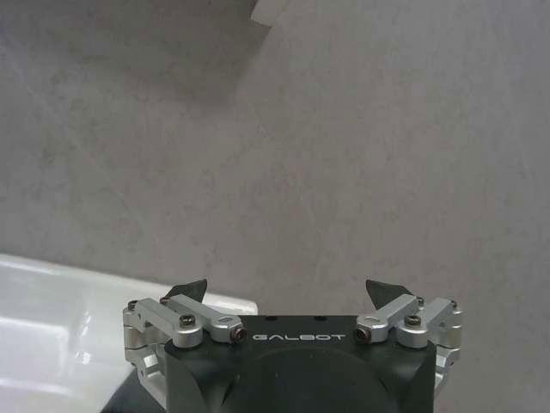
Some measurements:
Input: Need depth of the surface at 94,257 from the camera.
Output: 0.392 m.
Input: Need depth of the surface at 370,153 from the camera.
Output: 0.437 m.
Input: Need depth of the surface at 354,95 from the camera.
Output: 0.416 m.
